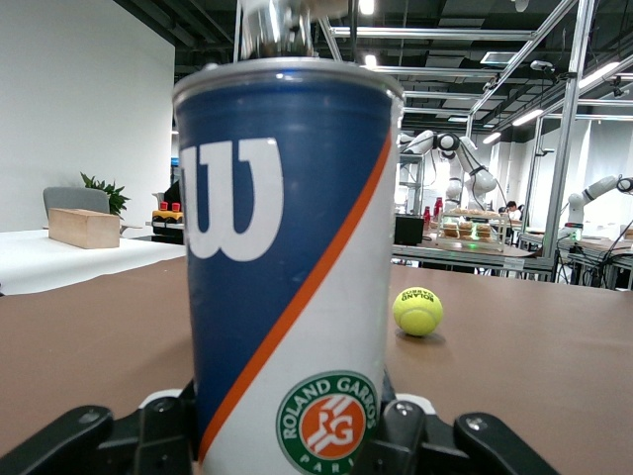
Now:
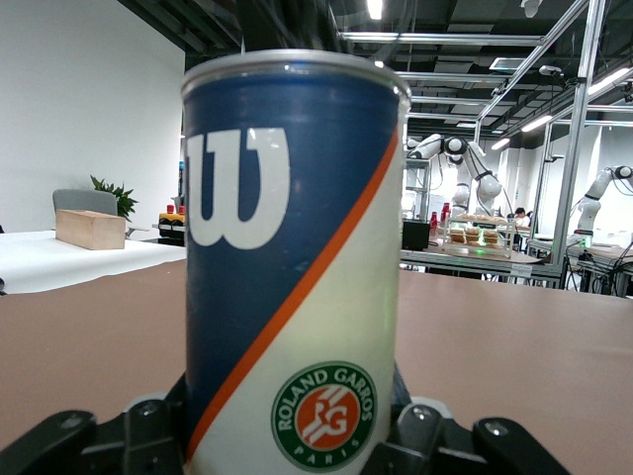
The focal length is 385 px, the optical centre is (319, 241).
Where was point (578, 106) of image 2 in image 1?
[568, 101]
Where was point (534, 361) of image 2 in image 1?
[528, 354]
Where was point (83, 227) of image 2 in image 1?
[77, 226]
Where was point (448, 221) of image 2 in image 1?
[441, 215]
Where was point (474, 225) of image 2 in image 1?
[467, 219]
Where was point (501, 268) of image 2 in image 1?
[494, 262]
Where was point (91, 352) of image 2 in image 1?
[94, 352]
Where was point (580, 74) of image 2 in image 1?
[570, 69]
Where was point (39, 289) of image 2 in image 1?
[36, 290]
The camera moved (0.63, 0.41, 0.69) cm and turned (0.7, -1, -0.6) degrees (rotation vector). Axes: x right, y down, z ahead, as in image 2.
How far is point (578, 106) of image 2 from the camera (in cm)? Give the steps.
Same point in image 1: (568, 101)
Lens distortion: small
Corrected for the turn = (568, 101) rotated by (-0.7, 1, 0.6) degrees = (578, 107)
Shift in y = 107 - 106 = 1 px, too small to triangulate
Depth by eye ≈ 150.0 cm
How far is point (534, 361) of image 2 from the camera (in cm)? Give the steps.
Same point in image 1: (528, 354)
Lens distortion: small
Corrected for the turn = (528, 354) rotated by (-0.7, 1, 0.6) degrees = (536, 363)
Shift in x = 536 - 534 = 2 px, too small to triangulate
Depth by eye ≈ 47.6 cm
